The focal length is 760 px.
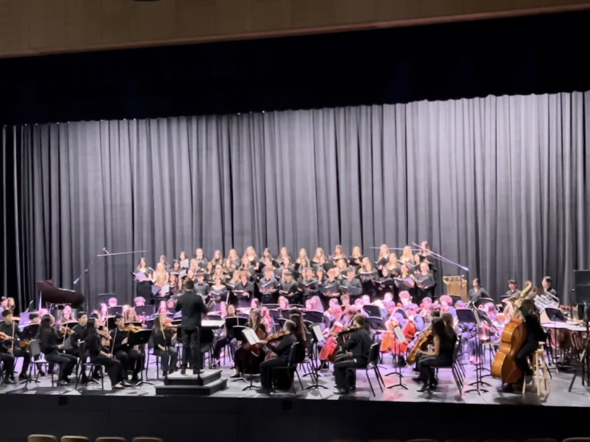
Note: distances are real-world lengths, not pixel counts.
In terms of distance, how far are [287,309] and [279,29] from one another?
4.32m

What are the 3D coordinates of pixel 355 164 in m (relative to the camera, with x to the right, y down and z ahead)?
(1.21, -1.13, 15.11)

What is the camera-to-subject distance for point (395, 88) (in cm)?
1346

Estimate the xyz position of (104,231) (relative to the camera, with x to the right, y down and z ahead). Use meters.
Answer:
(-4.03, 0.23, 16.02)

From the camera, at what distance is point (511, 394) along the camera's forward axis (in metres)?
9.51

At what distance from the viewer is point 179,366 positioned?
11.7 m

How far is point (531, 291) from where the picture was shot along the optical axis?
37.8 ft

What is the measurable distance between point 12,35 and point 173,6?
9.03 feet

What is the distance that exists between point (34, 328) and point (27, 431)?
1491mm

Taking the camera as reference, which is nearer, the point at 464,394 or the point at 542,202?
the point at 464,394

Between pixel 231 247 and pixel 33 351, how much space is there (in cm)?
605

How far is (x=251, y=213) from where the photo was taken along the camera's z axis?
15.5 m

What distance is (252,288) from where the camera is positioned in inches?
521

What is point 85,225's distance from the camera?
630 inches

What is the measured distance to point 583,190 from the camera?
43.9 feet

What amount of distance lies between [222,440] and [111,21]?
22.1ft

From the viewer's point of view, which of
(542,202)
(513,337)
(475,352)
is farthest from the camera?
(542,202)

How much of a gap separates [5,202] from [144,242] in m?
2.87

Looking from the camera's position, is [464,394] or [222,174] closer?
[464,394]

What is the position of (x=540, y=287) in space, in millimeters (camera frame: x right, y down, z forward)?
(4557, 1235, 13935)

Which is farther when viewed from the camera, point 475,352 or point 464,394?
point 475,352

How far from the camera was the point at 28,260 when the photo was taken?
15.7m

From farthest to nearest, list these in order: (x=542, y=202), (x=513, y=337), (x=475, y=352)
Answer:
(x=542, y=202), (x=475, y=352), (x=513, y=337)
